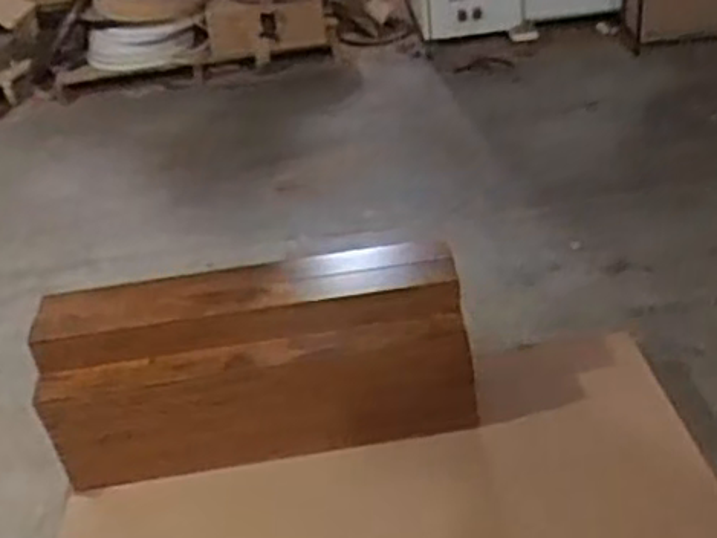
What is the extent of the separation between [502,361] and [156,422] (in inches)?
29.74

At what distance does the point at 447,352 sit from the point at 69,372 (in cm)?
66.2

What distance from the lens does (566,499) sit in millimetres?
1712

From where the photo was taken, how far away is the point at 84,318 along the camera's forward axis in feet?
5.387

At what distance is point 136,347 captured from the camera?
1.630 m

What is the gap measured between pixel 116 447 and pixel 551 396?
2.883 feet

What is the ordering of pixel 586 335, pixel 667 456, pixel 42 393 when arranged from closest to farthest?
pixel 42 393 → pixel 667 456 → pixel 586 335

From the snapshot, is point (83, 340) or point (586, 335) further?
point (586, 335)

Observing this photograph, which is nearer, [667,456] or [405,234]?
[667,456]

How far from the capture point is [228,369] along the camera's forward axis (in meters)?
1.638

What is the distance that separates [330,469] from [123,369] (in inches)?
16.83

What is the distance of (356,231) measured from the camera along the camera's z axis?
284.9 centimetres

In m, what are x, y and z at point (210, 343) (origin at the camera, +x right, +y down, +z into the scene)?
(-0.262, 0.131, 1.641)

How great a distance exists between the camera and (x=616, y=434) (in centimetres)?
181.1

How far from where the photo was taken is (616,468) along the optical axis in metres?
1.759

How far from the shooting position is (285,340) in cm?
165.7

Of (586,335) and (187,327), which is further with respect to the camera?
(586,335)

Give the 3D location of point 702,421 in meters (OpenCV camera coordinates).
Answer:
(0.696, 0.308, 1.871)

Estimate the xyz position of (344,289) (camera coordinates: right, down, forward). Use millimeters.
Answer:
(-25, 38, 1685)

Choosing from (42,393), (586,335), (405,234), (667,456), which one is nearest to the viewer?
(42,393)

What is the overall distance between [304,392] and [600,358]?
28.18 inches

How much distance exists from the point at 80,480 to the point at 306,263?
56.6cm

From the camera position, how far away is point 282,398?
167.7 cm
